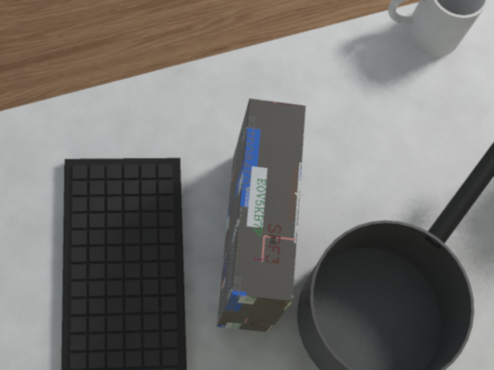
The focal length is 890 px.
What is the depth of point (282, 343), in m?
0.97
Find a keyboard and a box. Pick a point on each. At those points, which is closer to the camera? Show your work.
Keyboard: pixel (123, 265), depth ≈ 96.5 cm
Box: pixel (262, 216), depth ≈ 84.4 cm
Depths: 84.4 < 96.5
Closer to the camera: box
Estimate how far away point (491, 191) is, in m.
1.06
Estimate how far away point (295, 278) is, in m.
1.00
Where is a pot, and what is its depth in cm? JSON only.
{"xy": [393, 292], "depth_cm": 100.0}
